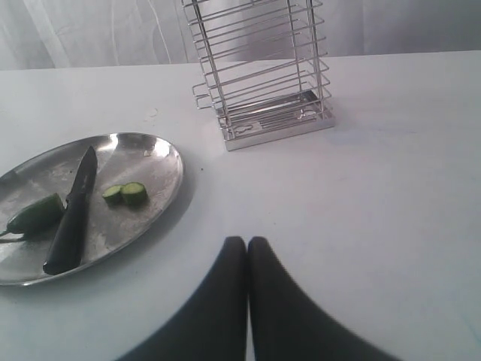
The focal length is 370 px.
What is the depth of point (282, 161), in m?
0.442
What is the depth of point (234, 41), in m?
0.812
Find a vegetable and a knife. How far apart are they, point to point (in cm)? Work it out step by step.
Vegetable: at (43, 213), depth ≈ 41.1 cm
Knife: at (64, 257), depth ≈ 35.0 cm
Gap across the image ≈ 6.1 cm
Depth gap = 41.1 - 35.0 = 6.1 cm
Total distance = sqrt(gap across the image^2 + depth gap^2) = sqrt(6.1^2 + 6.1^2) = 8.6 cm
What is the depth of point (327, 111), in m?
0.508
